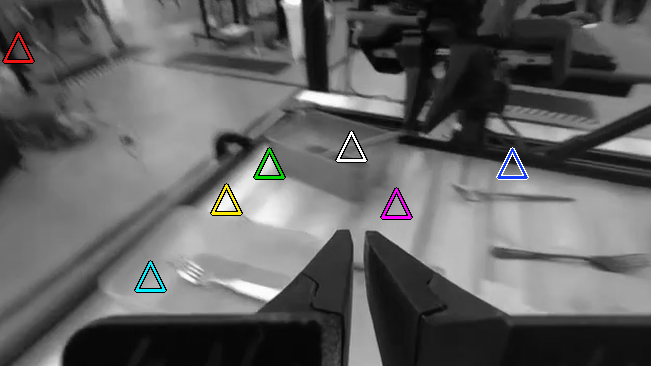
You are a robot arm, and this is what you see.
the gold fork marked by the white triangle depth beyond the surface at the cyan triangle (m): 0.214
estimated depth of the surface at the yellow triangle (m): 0.523
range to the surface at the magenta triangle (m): 0.507
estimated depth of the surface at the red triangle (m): 2.887
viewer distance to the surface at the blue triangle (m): 0.588
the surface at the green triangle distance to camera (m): 0.604
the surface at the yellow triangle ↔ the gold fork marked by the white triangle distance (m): 0.226
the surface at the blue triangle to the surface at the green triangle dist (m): 0.428
